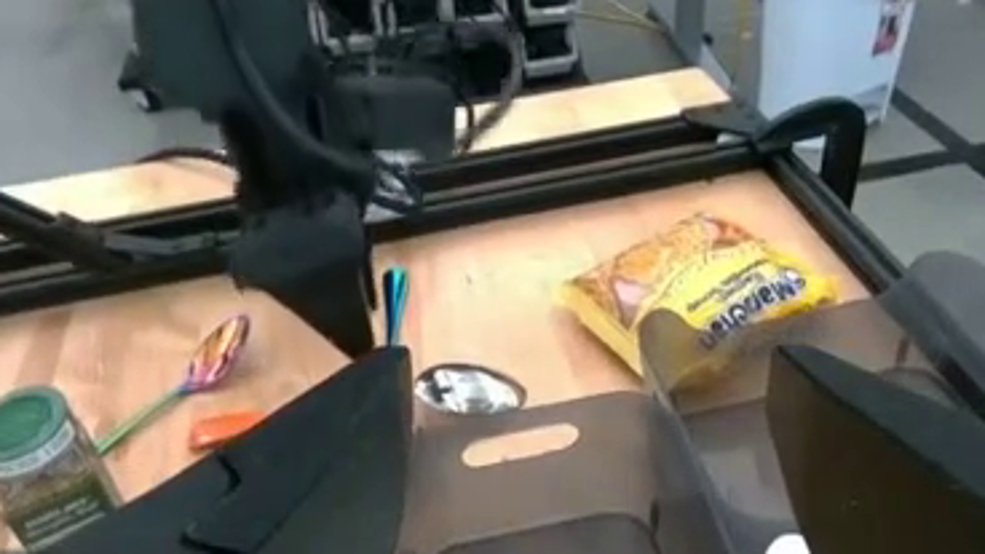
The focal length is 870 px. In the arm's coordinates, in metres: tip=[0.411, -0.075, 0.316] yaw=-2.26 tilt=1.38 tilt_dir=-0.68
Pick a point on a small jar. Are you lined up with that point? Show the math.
Small jar: pixel (33, 453)
Where the gripper would land if lowered straight down: below the image
Error right in the image ≈ -0.239 m
Error up in the image ≈ 0.192 m
Image right, in the arm's axes = (cos(yaw), sin(yaw)) = (cos(-2.26), sin(-2.26)) = (-0.636, -0.772)
Image up, in the arm's axes = (-sin(yaw), cos(yaw)) = (0.772, -0.636)
Move = error right · image right + error up · image up = -0.239 · (-0.636, -0.772) + 0.192 · (0.772, -0.636) = (0.300, 0.062) m
Goal = tip + move = (0.411, -0.075) + (0.300, 0.062) = (0.711, -0.013) m
Length of the move = √(0.300² + 0.062²) = 0.306 m
Lined up (within 0.02 m)? 0.306 ≥ 0.02, so no
